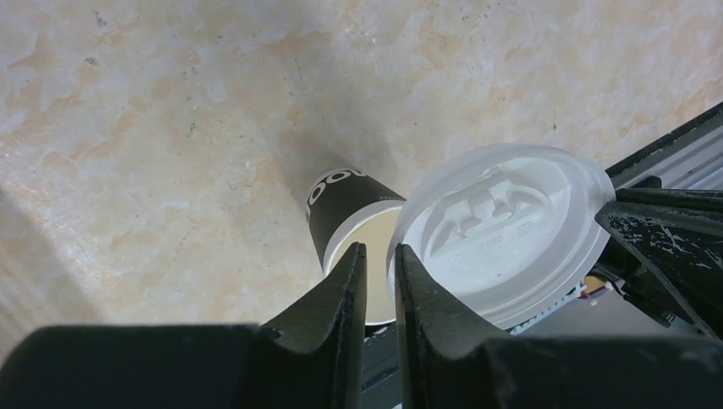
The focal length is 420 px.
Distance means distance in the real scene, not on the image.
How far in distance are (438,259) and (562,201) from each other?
0.178 feet

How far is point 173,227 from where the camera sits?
32.3 centimetres

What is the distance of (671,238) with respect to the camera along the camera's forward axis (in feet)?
0.44

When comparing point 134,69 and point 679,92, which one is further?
point 679,92

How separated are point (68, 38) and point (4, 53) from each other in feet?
0.11

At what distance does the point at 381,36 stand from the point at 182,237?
0.709ft

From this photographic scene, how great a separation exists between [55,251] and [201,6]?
19.7cm

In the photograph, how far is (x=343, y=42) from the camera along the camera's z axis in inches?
12.21

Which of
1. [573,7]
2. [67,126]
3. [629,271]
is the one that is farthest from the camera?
[629,271]

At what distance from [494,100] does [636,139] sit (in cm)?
21.5

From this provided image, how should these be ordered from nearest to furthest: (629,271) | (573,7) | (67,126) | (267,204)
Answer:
(67,126)
(267,204)
(573,7)
(629,271)

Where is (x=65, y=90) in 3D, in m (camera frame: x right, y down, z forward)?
(-0.182, -0.071, 0.264)

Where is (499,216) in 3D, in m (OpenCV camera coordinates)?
(0.053, 0.005, 0.160)

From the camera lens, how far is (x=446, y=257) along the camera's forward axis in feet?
0.54

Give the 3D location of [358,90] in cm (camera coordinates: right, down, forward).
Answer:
(-0.2, -9.0, 32.9)

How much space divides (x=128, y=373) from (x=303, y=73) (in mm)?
300

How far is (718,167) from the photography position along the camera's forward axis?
544 mm

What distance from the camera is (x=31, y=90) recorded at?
0.26 m

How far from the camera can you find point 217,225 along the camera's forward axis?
1.096 feet

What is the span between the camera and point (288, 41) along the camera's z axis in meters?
0.30

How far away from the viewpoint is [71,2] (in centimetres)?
24.8

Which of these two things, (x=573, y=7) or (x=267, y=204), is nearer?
(x=267, y=204)

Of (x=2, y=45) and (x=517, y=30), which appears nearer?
(x=2, y=45)
